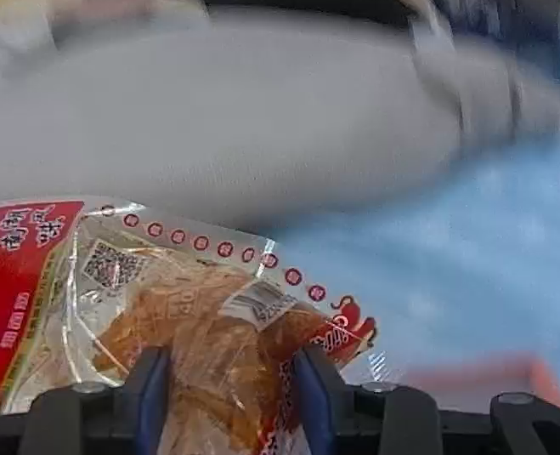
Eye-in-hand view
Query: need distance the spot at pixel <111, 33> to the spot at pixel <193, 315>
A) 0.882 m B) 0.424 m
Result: A)
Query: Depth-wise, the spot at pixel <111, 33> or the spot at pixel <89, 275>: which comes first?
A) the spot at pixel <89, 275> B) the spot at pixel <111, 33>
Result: A)
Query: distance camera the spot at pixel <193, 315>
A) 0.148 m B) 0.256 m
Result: A)
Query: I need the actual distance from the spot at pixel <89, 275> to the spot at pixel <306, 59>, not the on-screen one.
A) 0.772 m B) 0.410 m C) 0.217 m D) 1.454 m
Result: A)
